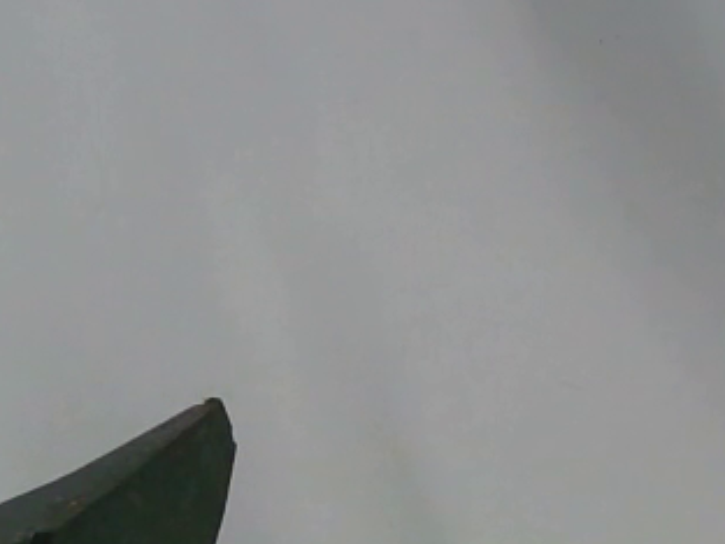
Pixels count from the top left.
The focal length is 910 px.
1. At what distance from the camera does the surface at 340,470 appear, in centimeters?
39.9 cm
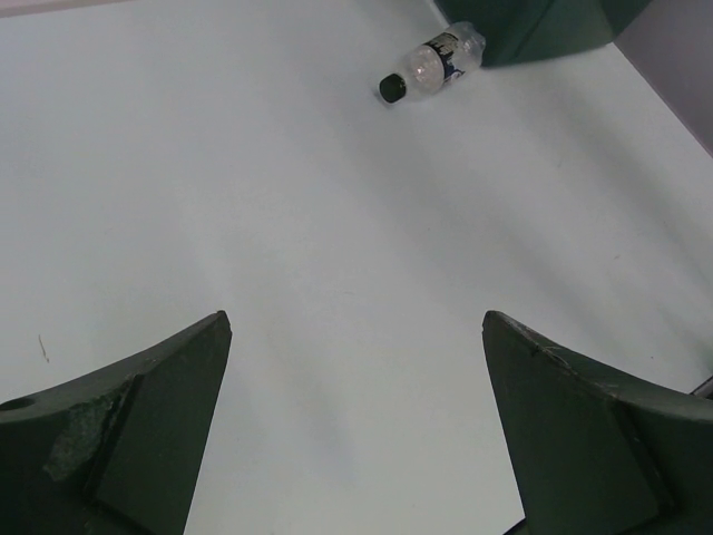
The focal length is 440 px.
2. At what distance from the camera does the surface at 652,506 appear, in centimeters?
6.4 cm
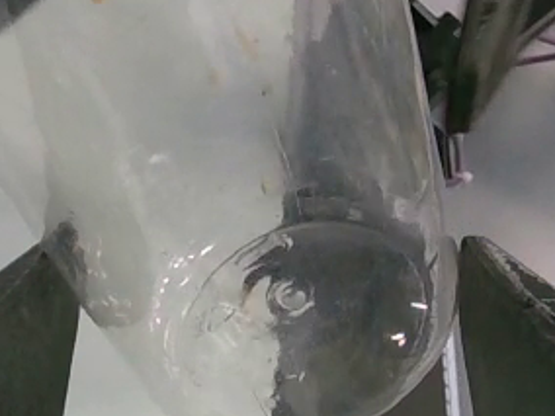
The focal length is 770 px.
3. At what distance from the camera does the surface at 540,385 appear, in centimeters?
9.7 cm
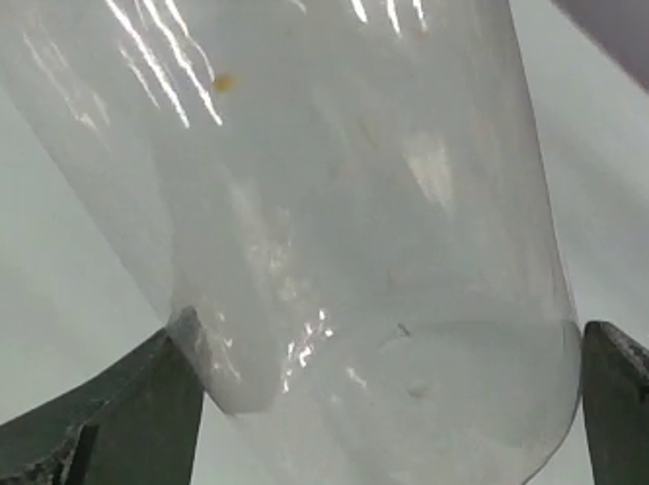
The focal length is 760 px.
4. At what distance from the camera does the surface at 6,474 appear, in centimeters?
8.4 cm
